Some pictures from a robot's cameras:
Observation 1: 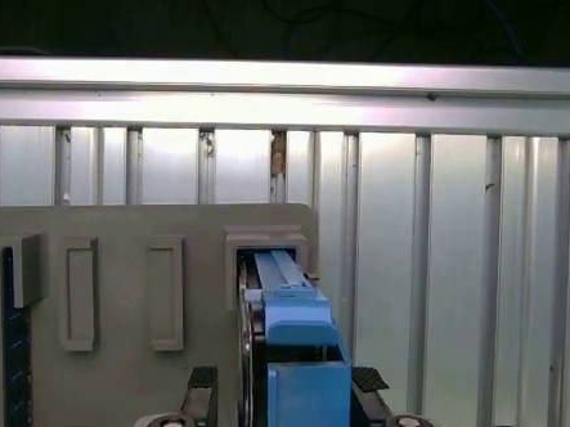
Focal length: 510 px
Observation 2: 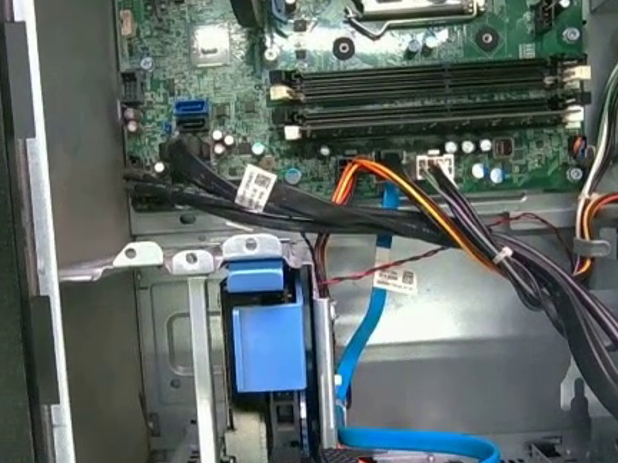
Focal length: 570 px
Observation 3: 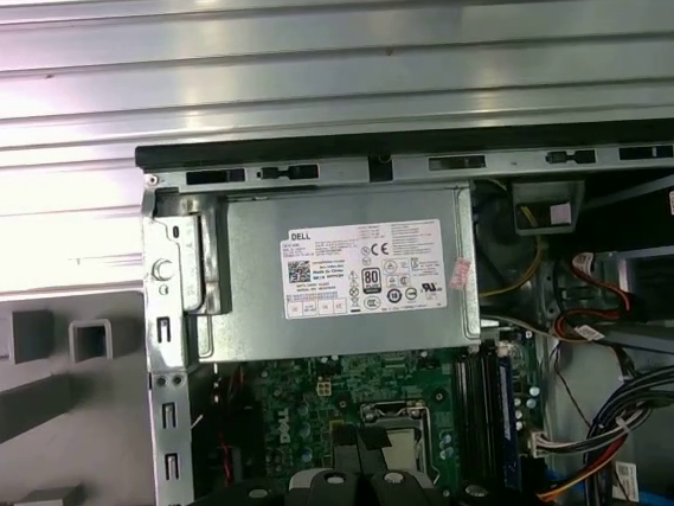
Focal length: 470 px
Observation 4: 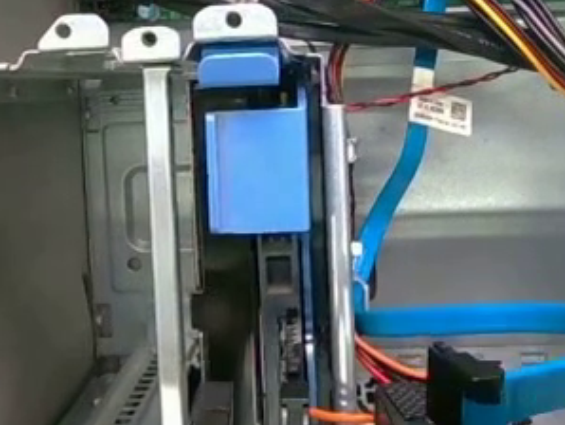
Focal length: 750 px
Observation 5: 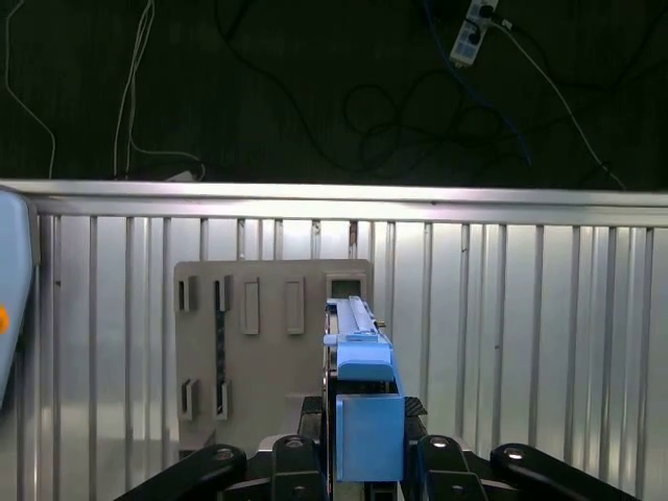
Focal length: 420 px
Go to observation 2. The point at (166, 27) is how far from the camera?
30.5 cm
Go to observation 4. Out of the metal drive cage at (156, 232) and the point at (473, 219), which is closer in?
the metal drive cage at (156, 232)
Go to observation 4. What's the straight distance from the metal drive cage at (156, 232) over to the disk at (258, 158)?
2.8 cm
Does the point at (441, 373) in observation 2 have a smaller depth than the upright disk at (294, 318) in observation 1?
no
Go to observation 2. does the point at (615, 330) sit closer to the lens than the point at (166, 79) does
yes
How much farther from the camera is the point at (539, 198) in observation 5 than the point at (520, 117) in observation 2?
13.5 cm
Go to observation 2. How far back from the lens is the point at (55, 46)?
21.4 cm
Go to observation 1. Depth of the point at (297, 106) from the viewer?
28.0 cm
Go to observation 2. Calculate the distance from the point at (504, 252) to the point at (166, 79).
19.3 cm
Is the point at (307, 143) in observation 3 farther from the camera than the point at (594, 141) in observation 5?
no
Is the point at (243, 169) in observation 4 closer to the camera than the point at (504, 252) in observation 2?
yes
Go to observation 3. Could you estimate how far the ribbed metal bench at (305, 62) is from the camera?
39.1 cm
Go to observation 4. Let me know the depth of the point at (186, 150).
16.6 cm
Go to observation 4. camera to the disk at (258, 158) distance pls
16.0 cm
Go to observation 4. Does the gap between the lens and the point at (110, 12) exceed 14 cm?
yes
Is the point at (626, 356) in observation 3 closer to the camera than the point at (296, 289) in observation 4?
no
